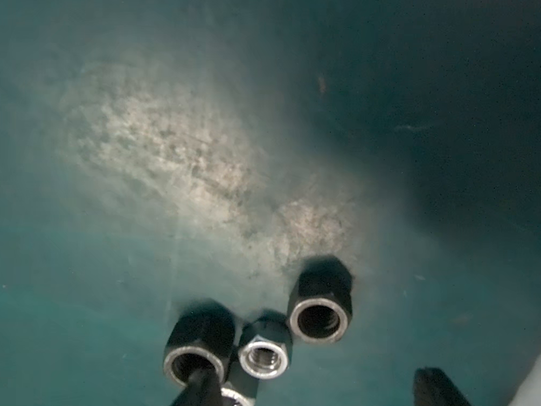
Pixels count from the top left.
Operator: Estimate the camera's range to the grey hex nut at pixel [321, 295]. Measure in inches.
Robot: 4.8 in.
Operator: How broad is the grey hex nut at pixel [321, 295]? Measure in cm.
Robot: 2.2 cm.
